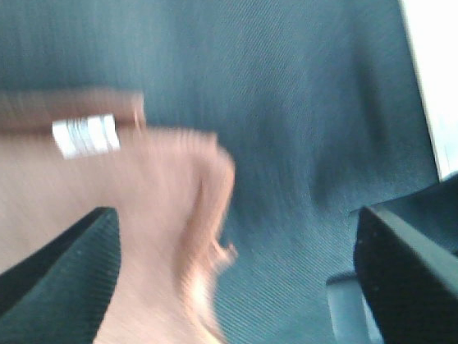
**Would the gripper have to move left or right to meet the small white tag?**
left

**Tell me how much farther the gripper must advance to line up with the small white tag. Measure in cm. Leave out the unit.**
9.2

